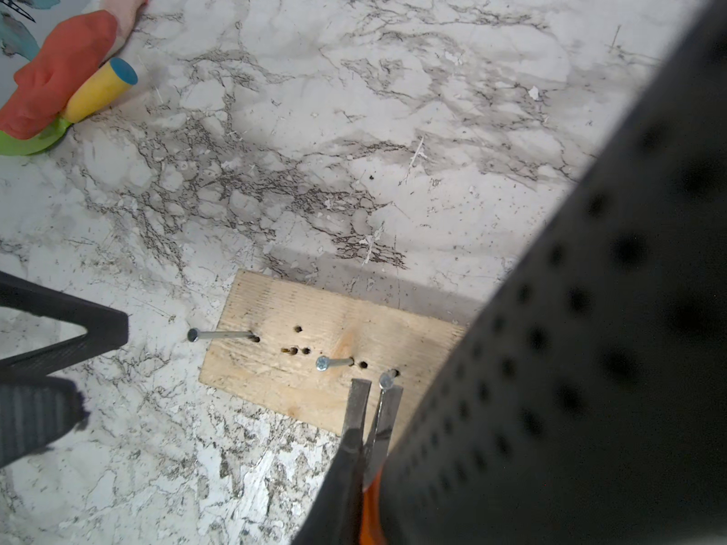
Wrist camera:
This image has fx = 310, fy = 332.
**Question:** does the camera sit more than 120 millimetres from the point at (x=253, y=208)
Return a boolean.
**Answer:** true

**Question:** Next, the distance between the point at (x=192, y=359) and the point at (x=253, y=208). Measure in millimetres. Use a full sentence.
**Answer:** As the crow flies, the point at (x=192, y=359) to the point at (x=253, y=208) is 133 millimetres.

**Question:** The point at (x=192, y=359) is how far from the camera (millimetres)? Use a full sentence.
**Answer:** The point at (x=192, y=359) has a depth from the camera of 270 millimetres.

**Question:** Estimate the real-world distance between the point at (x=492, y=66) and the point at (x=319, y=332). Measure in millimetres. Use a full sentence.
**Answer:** As the crow flies, the point at (x=492, y=66) to the point at (x=319, y=332) is 270 millimetres.

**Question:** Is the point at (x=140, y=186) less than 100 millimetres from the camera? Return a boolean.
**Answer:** false

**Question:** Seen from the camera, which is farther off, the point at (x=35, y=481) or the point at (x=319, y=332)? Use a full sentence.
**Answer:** Of the two, the point at (x=35, y=481) and the point at (x=319, y=332), the farther is the point at (x=35, y=481).

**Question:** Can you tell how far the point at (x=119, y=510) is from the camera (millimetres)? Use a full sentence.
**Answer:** The z-distance from the camera to the point at (x=119, y=510) is 253 millimetres.

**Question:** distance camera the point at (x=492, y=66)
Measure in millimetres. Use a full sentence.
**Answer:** The range from the camera to the point at (x=492, y=66) is 274 millimetres.

